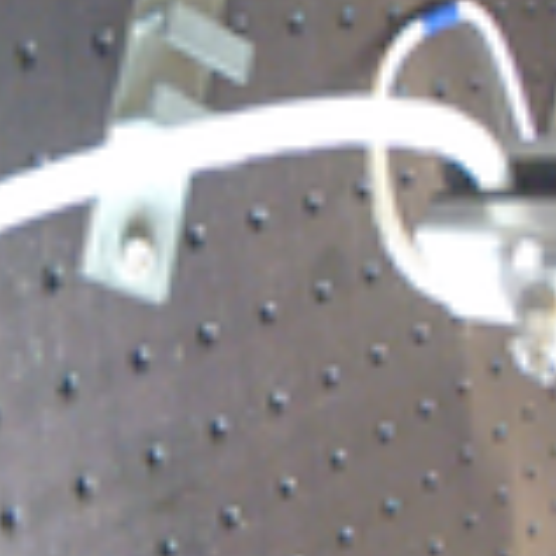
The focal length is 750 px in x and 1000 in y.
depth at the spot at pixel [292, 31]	27.2 centimeters.
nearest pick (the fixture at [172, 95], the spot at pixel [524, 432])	The fixture at [172, 95].
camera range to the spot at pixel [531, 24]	35.8 centimeters.
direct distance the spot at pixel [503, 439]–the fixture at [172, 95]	22.8 centimeters.
